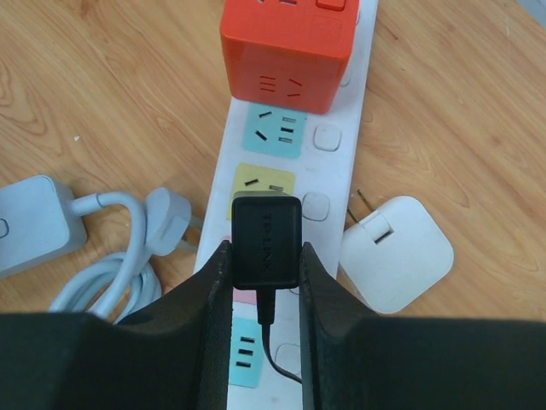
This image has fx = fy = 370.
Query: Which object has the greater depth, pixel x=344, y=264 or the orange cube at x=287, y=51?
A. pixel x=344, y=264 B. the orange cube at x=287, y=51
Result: A
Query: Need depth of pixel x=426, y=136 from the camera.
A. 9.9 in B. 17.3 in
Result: A
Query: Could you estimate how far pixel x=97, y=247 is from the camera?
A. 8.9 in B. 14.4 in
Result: A
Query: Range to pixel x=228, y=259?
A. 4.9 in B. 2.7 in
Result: A
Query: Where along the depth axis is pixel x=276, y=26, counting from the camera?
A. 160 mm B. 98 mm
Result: A
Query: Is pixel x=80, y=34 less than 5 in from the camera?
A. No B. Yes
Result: A
